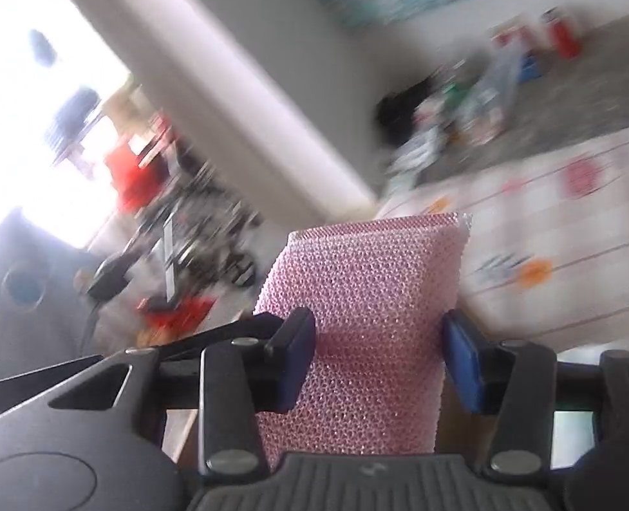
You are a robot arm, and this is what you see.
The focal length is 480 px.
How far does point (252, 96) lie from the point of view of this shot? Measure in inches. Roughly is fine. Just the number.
72

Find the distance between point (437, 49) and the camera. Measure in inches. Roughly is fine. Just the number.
74

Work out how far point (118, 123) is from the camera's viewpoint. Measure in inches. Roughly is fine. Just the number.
111

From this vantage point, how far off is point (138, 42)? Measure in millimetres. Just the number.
1756

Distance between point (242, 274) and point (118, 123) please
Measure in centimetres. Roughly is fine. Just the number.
135

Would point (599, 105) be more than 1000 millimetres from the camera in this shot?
yes

